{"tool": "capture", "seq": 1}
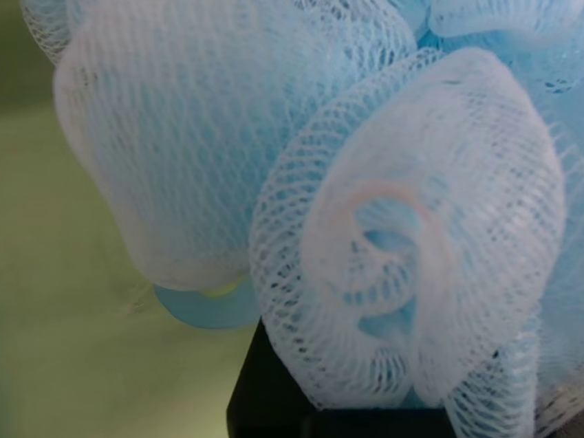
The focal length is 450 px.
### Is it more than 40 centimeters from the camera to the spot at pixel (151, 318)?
no

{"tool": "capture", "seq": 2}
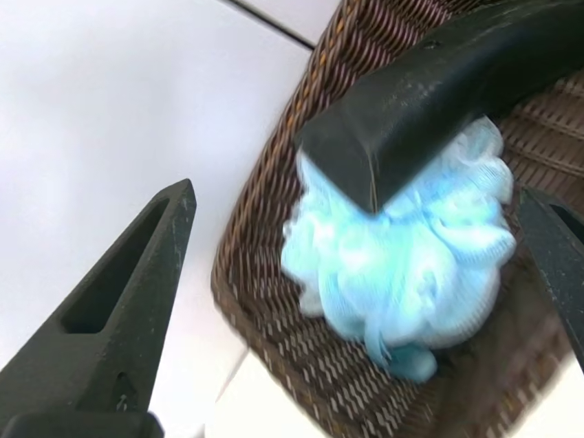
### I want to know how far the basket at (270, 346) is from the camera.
28.4 centimeters

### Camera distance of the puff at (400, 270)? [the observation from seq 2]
23.1 centimeters

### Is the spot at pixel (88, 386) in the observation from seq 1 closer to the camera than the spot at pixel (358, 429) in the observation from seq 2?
yes

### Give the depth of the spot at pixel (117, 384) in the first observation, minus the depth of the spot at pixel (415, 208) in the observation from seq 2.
-8.4 centimeters

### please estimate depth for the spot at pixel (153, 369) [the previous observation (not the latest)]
15.4 centimeters

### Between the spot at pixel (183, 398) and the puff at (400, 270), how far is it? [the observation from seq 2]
28.8 centimeters

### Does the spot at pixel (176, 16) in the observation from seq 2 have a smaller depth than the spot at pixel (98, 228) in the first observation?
no

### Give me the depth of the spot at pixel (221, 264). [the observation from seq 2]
31.1 centimeters

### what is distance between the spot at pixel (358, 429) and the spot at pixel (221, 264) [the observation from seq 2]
13.7 centimeters

